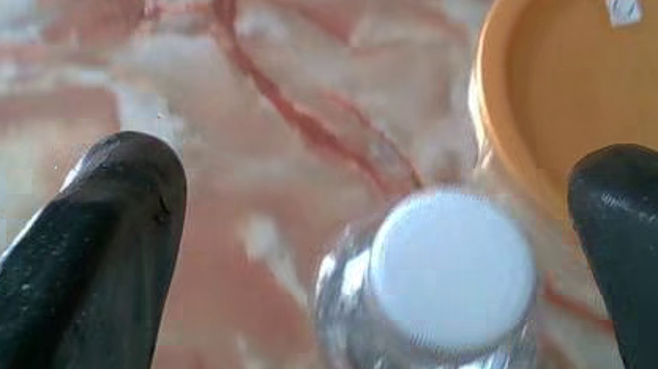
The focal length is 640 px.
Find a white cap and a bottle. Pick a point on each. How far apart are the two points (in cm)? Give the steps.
White cap: at (452, 262), depth: about 10.0 cm
Bottle: at (423, 297), depth: about 9.7 cm
Difference in the image plane: about 0.7 cm
Depth difference = 10.0 - 9.7 = 0.3 cm
Straight-line distance = sqrt(difference in the image plane^2 + depth difference^2) = sqrt(0.7^2 + 0.3^2) = 0.8 cm
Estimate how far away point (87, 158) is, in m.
0.094
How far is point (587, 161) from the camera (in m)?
0.097
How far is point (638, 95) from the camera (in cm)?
21.0
